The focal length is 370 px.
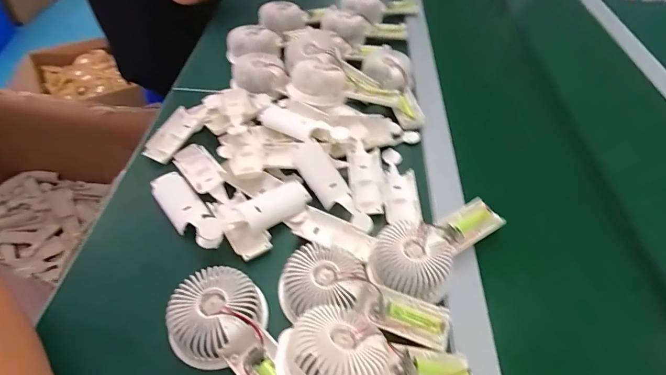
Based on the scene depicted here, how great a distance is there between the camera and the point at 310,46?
0.585m

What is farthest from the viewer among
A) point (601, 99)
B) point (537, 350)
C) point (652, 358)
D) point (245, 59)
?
point (601, 99)

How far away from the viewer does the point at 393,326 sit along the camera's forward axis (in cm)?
34.3

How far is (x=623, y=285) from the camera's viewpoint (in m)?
0.460

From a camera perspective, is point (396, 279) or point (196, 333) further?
point (396, 279)

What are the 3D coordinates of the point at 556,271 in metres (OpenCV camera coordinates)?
(0.303, 0.113, 0.501)

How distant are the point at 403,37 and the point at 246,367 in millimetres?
622

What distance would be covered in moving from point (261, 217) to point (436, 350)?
0.222 meters

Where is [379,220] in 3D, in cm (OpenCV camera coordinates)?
(5.5, 3.9, 44.3)

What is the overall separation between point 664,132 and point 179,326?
1.083m

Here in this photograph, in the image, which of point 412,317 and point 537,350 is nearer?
point 412,317

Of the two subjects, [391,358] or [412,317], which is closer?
[391,358]

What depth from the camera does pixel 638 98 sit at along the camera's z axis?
35.28 inches

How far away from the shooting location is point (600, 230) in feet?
1.585

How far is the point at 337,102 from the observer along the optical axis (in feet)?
1.793

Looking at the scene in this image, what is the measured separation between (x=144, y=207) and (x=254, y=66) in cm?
27.3

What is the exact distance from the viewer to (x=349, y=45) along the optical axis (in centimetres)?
67.1

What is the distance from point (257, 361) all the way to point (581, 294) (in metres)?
0.424

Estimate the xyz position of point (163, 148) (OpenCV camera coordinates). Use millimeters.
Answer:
(-231, -53, 505)

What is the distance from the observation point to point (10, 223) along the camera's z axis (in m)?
0.965

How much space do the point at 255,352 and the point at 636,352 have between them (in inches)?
17.35

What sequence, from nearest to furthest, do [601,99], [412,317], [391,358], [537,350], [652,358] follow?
[391,358]
[412,317]
[652,358]
[537,350]
[601,99]

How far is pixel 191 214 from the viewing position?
0.425 m
